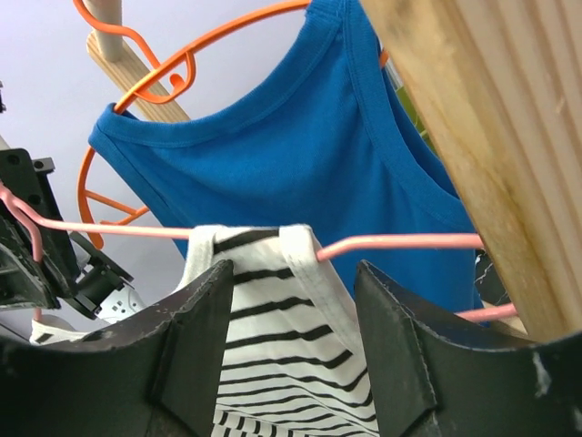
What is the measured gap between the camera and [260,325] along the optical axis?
6.50 inches

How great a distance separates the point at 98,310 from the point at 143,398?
22.30 inches

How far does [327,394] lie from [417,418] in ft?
0.451

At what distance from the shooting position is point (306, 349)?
168 millimetres

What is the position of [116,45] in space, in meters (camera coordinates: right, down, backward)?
(-0.209, -0.208, -0.414)

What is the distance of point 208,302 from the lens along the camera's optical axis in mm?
110

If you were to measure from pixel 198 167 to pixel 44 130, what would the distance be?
0.532 meters

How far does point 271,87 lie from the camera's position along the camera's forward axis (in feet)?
0.884

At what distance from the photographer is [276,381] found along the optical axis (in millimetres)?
208

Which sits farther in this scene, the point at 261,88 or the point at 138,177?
the point at 138,177

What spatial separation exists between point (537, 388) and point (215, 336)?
94 mm

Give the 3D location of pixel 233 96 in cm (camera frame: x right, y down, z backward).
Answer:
(-13.8, -28.4, -79.9)

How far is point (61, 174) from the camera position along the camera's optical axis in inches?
27.02

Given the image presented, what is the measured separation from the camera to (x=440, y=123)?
0.066 metres

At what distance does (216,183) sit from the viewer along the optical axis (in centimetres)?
32.2

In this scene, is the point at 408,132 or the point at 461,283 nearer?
the point at 408,132

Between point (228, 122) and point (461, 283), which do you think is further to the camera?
point (461, 283)
